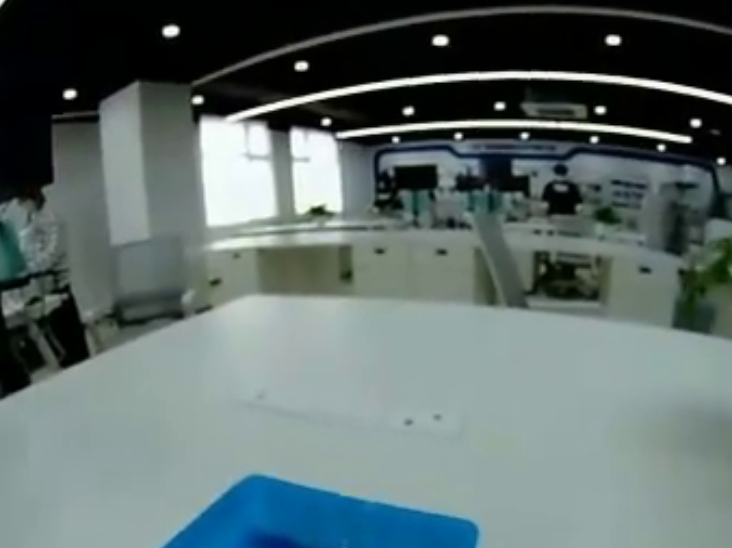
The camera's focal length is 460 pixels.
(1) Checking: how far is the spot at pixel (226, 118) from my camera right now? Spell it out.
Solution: Five hundred seventeen centimetres.
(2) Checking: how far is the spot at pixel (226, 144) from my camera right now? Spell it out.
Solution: Five hundred twenty-two centimetres.
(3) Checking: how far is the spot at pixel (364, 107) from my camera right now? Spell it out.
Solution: Five hundred sixty centimetres.
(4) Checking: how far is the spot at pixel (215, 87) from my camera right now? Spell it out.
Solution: Four hundred forty-two centimetres.
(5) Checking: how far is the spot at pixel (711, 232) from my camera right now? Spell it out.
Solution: Two hundred forty-one centimetres.
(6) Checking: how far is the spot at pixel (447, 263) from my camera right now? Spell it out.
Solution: Two hundred sixty-three centimetres.
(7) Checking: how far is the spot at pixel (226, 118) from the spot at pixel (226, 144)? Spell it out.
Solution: Thirty-three centimetres.
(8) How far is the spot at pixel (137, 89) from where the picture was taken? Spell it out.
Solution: Three hundred thirty-nine centimetres.
